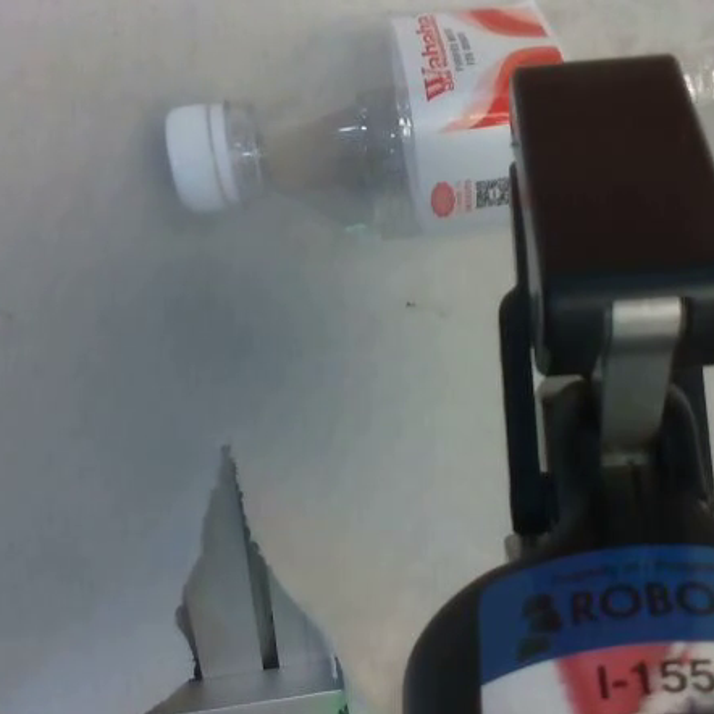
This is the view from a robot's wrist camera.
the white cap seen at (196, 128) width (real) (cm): 2
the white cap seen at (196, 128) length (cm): 3
